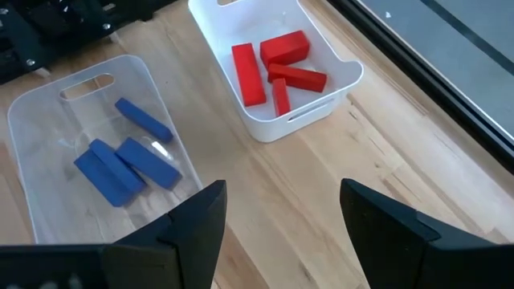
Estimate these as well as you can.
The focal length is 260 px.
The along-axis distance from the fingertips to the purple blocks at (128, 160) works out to 17.8 cm.
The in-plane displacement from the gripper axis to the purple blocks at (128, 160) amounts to 16.5 cm left and 6.6 cm down.
